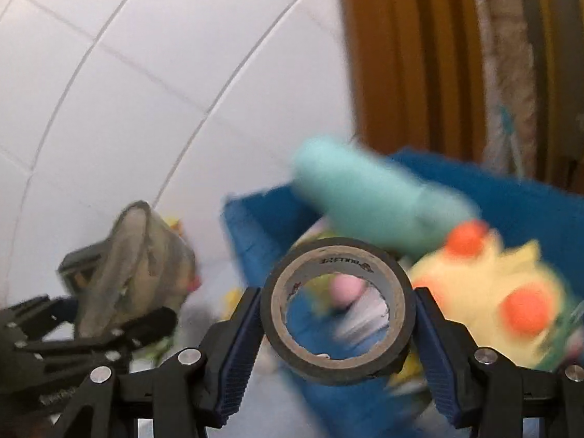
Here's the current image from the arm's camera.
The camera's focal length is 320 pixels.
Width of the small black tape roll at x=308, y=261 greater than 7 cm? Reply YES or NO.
NO
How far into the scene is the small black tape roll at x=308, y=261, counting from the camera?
About 4.8 in from the camera.
